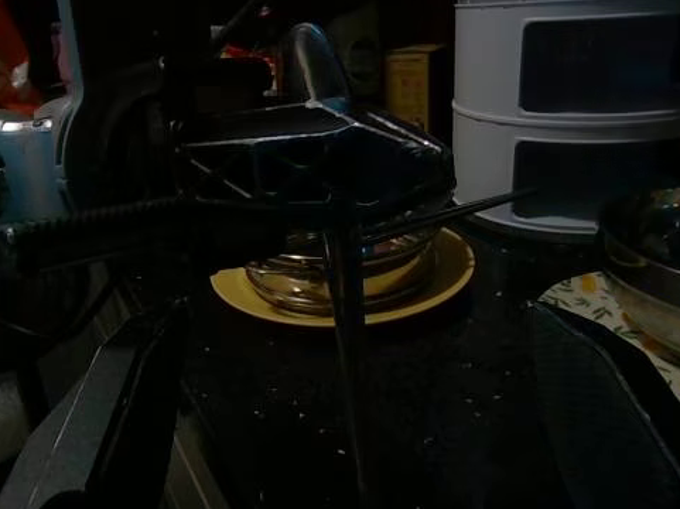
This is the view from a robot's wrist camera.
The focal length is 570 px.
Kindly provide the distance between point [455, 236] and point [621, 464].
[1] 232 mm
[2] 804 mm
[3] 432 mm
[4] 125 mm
[3] 432 mm
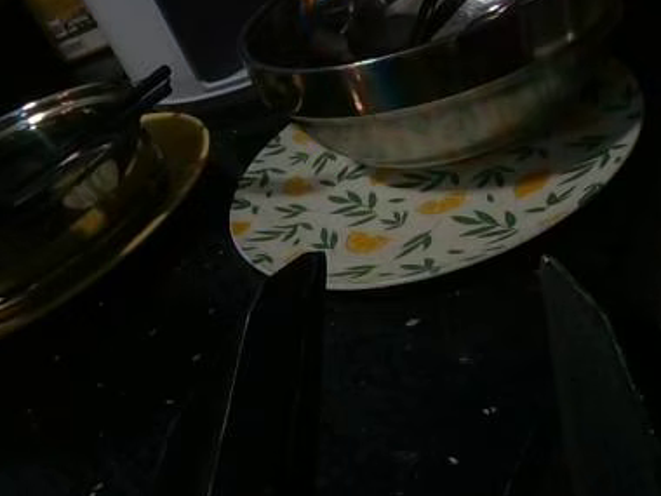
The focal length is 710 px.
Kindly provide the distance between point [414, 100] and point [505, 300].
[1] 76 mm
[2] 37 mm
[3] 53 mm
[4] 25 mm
[1] 76 mm
